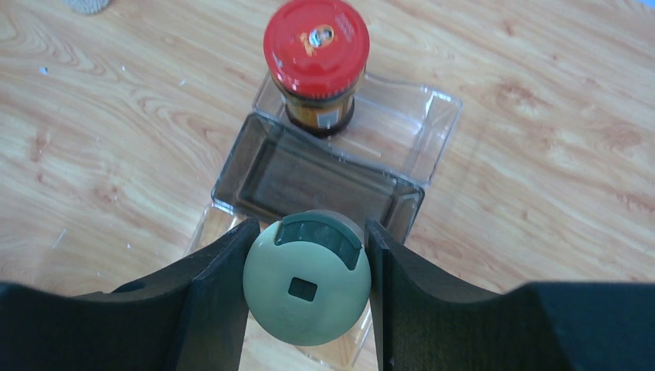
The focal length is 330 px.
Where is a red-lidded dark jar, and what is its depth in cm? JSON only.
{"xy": [317, 42], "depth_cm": 20.2}
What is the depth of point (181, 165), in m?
0.338
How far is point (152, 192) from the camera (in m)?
0.336
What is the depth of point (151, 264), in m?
0.331
